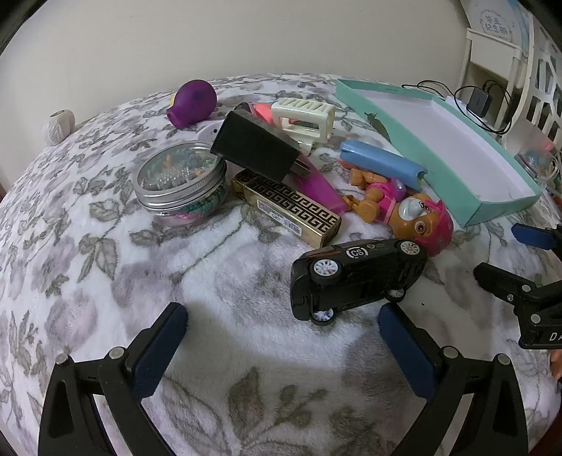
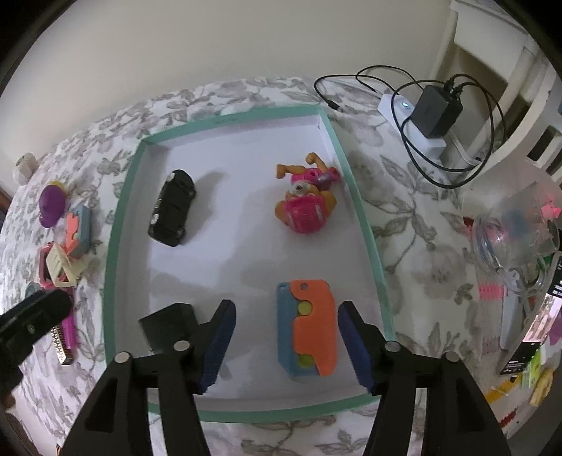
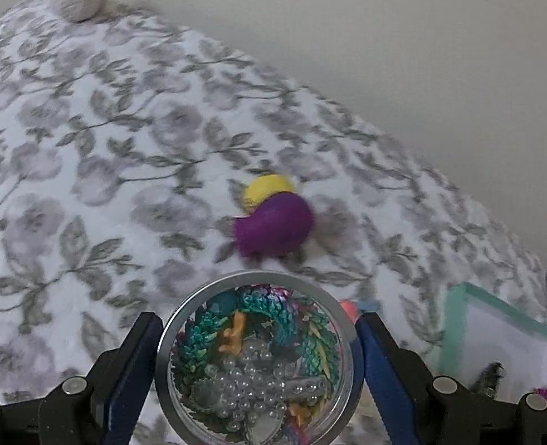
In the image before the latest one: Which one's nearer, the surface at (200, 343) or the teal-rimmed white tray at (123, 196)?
surface at (200, 343)

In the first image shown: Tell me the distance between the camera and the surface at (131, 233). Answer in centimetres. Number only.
14.2

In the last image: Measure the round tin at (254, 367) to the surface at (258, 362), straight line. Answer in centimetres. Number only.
0.2

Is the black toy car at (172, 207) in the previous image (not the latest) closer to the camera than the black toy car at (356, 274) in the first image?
Nope

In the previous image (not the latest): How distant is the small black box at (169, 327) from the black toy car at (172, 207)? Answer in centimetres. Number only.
10.1

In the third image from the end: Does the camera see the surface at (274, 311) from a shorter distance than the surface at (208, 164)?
Yep

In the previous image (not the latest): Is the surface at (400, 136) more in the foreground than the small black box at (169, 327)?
Nope

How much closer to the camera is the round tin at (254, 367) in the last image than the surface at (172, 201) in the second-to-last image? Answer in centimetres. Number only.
6.9

